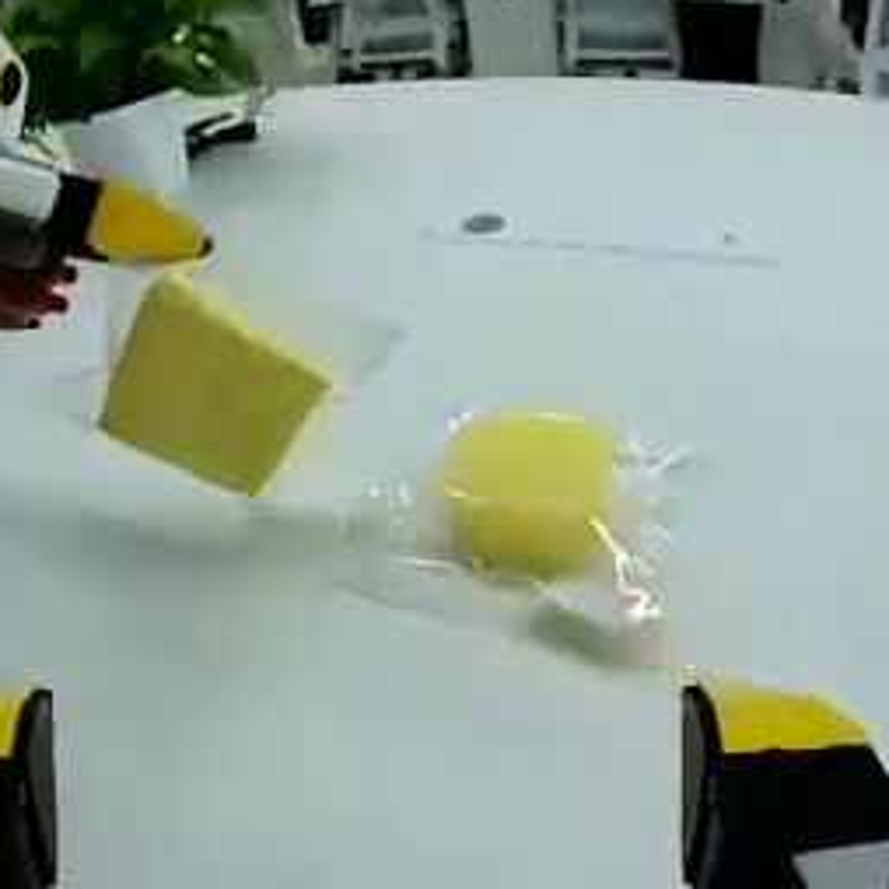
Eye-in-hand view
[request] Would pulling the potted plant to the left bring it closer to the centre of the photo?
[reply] no
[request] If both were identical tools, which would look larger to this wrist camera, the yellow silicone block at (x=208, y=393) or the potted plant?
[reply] the yellow silicone block
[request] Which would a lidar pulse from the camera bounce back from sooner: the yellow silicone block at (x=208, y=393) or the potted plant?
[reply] the yellow silicone block
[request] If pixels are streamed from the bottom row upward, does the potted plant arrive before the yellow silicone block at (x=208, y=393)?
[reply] no
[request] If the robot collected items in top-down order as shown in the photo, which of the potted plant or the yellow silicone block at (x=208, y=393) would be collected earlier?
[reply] the potted plant
